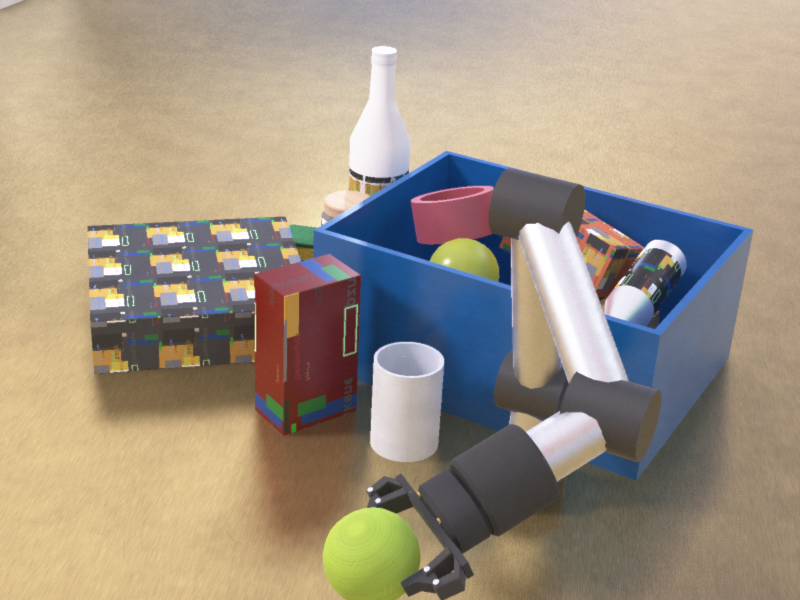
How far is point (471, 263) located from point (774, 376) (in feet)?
1.305

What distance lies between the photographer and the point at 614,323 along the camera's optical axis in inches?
49.08

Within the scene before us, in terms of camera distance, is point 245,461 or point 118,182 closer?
point 245,461

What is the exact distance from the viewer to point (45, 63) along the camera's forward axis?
239.9 centimetres

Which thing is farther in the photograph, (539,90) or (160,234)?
(539,90)

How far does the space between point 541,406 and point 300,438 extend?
283mm

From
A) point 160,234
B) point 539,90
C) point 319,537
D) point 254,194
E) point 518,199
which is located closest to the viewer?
point 518,199

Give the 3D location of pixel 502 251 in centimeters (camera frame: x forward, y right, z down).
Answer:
(163.4, 13.1, -6.2)

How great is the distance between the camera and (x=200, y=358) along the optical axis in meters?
1.457

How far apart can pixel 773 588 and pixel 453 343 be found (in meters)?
0.405

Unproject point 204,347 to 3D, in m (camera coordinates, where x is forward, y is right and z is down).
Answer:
(1.451, -0.222, 0.054)

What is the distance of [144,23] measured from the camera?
104.82 inches

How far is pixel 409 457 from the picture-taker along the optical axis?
131.2 cm

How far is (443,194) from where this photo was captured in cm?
152.5

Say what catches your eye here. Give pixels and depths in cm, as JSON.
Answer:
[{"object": "mug", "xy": [406, 401], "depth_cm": 128.0}]

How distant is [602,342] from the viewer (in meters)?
1.016

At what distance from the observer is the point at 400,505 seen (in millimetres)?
1010

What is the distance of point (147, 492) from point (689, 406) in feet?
1.963
